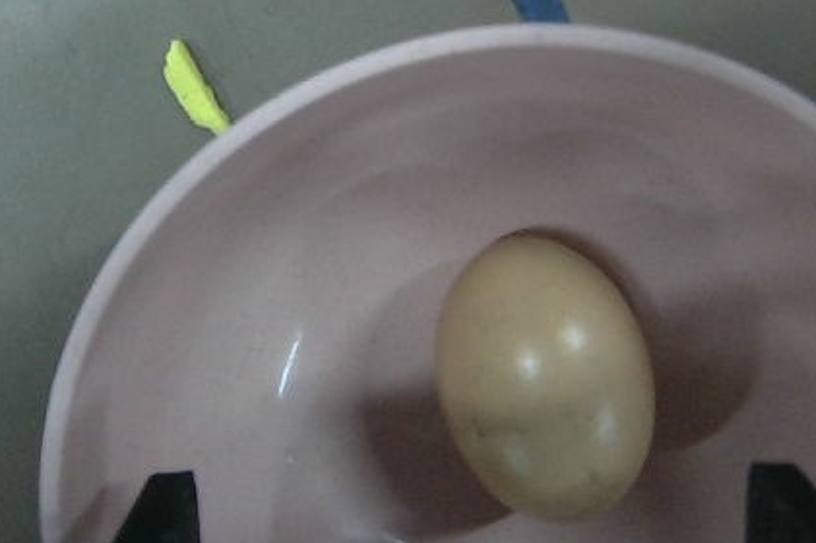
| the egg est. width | 4.2 cm |
